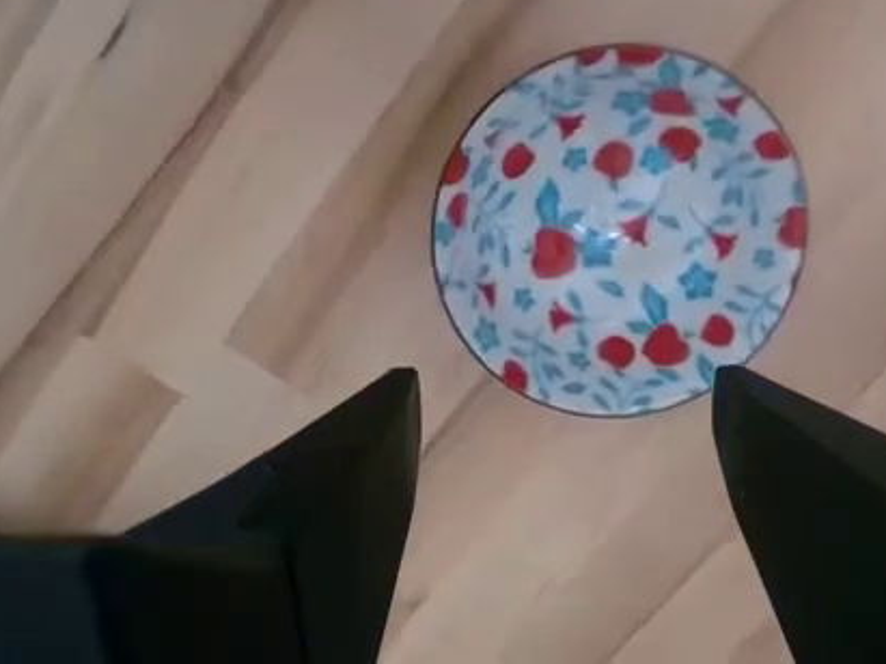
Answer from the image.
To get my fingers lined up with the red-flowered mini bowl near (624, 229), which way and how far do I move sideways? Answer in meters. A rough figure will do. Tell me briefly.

Should be 0.03 m to the right.

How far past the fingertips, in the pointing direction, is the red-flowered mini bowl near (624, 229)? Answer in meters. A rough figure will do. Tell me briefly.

About 0.16 m, forward only.

